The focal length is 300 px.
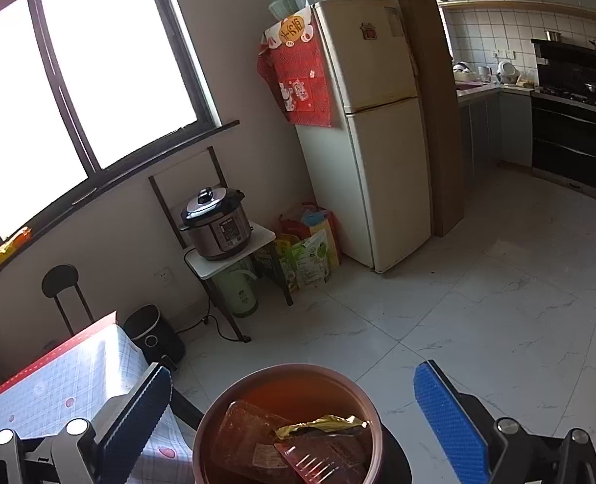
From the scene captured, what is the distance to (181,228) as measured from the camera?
4.133 ft

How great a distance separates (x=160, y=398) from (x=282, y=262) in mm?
1463

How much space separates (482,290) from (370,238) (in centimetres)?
64.1

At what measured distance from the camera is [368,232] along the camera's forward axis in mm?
1485

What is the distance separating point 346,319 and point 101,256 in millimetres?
1276

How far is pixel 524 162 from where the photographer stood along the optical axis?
2.154m

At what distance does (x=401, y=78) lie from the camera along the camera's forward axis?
122.2 cm

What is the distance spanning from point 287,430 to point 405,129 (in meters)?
1.383

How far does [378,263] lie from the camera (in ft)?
5.060

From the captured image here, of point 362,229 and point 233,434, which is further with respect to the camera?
point 362,229

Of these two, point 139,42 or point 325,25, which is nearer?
point 325,25

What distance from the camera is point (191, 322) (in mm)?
1656

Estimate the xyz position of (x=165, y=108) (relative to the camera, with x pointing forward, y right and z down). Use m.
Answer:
(1.435, -0.712, -0.752)

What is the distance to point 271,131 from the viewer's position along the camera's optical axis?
5.345 feet

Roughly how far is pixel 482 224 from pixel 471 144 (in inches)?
26.12

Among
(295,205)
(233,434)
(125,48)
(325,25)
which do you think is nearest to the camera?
(233,434)

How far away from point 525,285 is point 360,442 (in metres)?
1.412

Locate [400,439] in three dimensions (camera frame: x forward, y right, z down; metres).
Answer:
(0.839, 0.367, 0.670)

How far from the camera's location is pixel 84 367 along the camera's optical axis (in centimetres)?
48.8

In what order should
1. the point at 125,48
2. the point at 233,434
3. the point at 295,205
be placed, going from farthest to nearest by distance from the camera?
the point at 295,205, the point at 125,48, the point at 233,434

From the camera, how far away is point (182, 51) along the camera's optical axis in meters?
1.341

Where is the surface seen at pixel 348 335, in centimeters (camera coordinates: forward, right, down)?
(131.8, 23.5, 42.2)

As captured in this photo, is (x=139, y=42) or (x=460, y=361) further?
(x=139, y=42)
